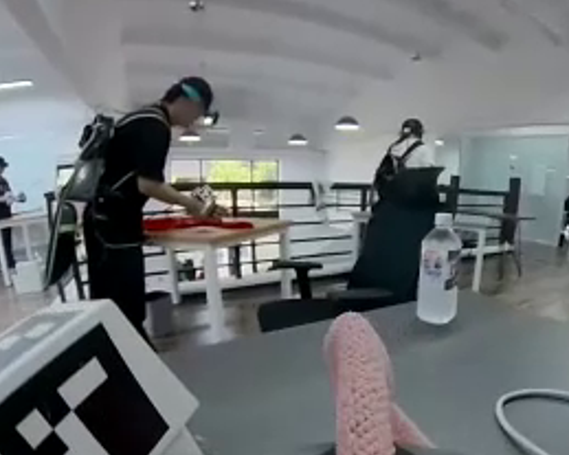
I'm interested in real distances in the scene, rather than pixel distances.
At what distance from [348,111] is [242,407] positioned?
657.3 cm

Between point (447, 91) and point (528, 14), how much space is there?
7.235 ft

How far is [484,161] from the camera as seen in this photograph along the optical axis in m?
5.36

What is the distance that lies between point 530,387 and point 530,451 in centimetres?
13.2

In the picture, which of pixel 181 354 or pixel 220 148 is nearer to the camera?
pixel 181 354

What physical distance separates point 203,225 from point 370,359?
199.7 cm

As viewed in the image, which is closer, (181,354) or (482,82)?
(181,354)

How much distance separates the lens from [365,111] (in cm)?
621.5

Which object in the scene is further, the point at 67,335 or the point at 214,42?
the point at 214,42

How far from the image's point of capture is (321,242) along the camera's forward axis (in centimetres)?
365.5

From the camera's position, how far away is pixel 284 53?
17.792 ft

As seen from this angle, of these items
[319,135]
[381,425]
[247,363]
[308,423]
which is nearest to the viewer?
[381,425]

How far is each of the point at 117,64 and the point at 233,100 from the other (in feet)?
6.91

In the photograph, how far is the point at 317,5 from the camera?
4.15 metres

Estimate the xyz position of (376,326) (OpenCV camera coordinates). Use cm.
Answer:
(16.2, 17.7, 55.6)

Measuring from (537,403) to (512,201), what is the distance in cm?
544.3

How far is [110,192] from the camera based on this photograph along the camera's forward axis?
4.499 feet

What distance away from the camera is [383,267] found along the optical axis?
136.2 cm

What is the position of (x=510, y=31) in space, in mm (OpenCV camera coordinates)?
(3277, -3223, 4046)

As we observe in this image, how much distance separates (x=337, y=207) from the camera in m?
3.66

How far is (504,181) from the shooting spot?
5096 mm

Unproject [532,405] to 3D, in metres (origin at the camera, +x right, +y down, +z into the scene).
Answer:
(0.286, 0.209, 0.279)

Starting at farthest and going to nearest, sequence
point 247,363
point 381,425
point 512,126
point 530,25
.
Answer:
1. point 512,126
2. point 530,25
3. point 247,363
4. point 381,425
